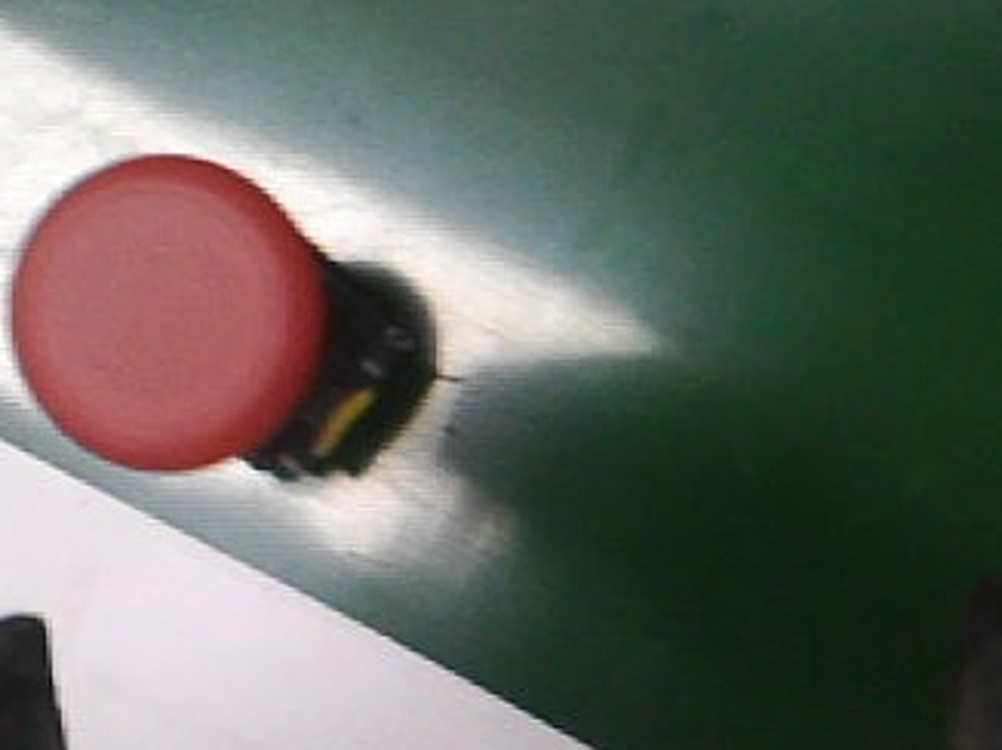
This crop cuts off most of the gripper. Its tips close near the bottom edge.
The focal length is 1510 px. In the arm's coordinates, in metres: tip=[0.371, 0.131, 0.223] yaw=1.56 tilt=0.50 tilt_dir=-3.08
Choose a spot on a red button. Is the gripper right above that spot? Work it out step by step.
Red button: at (213, 311)
Where the gripper would land: (561, 609)
Gap right in the picture: about -0.024 m
Gap up in the picture: about 0.032 m
Picture right, in the arm's axes = (cos(yaw), sin(yaw)) = (cos(1.56), sin(1.56)) = (0.011, 1.000)
Picture up, in the arm's axes = (-sin(yaw), cos(yaw)) = (-1.000, 0.011)
Move = gap right * picture right + gap up * picture up = -0.024 * (0.011, 1.000) + 0.032 * (-1.000, 0.011) = (-0.032, -0.024) m
New position = tip + move = (0.371, 0.131) + (-0.032, -0.024) = (0.339, 0.107) m
Length of the move = sqrt((-0.032)^2 + (-0.024)^2) = 0.040 m
Lined up (within 0.02 m)? 0.040 >= 0.02, so no
